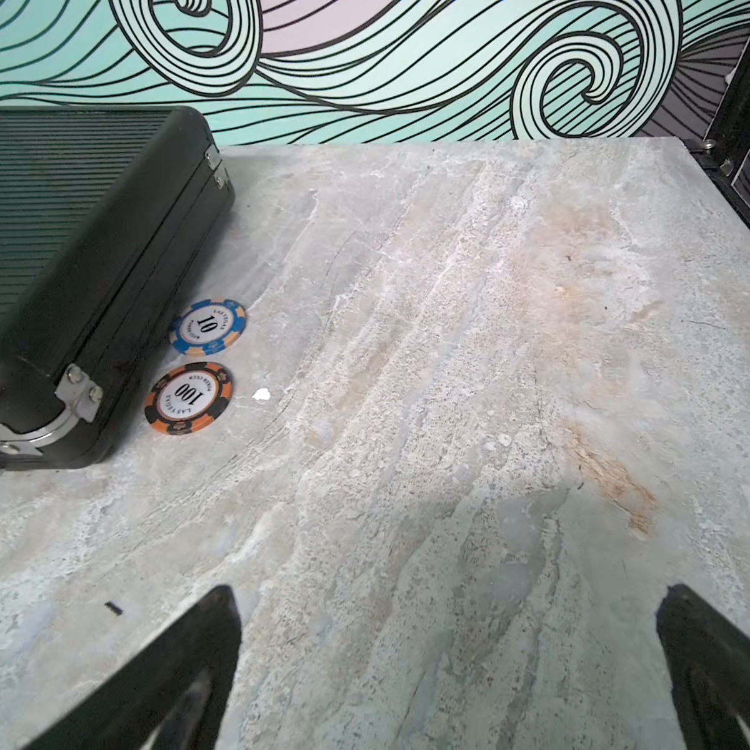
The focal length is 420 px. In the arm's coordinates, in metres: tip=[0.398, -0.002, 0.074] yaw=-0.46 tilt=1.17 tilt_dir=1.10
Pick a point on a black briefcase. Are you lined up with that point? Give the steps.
Black briefcase: at (18, 227)
Going straight down, the gripper lands at: (432, 663)
Offset right in the picture ≈ -0.203 m
Offset up in the picture ≈ 0.153 m
Picture right, in the arm's axes = (cos(yaw), sin(yaw)) = (cos(-0.46), sin(-0.46)) = (0.896, -0.444)
Picture up, in the arm's axes = (-sin(yaw), cos(yaw)) = (0.444, 0.896)
Move = offset right × picture right + offset up × picture up = -0.203 × (0.896, -0.444) + 0.153 × (0.444, 0.896) = (-0.114, 0.227) m
New position = tip + move = (0.398, -0.002) + (-0.114, 0.227) = (0.284, 0.225) m
Distance to move = √((-0.114)² + 0.227²) = 0.254 m
Lined up (within 0.02 m)? 0.254 ≥ 0.02, so no
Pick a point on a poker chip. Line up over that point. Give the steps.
Poker chip: at (193, 392)
Going straight down, the gripper lands at: (432, 663)
Offset right in the picture ≈ -0.121 m
Offset up in the picture ≈ 0.103 m
Picture right, in the arm's axes = (cos(yaw), sin(yaw)) = (cos(-0.46), sin(-0.46)) = (0.896, -0.444)
Picture up, in the arm's axes = (-sin(yaw), cos(yaw)) = (0.444, 0.896)
Move = offset right × picture right + offset up × picture up = -0.121 × (0.896, -0.444) + 0.103 × (0.444, 0.896) = (-0.063, 0.146) m
New position = tip + move = (0.398, -0.002) + (-0.063, 0.146) = (0.335, 0.144) m
Distance to move = √((-0.063)² + 0.146²) = 0.159 m
Lined up already (within 0.02 m)? 0.159 ≥ 0.02, so no
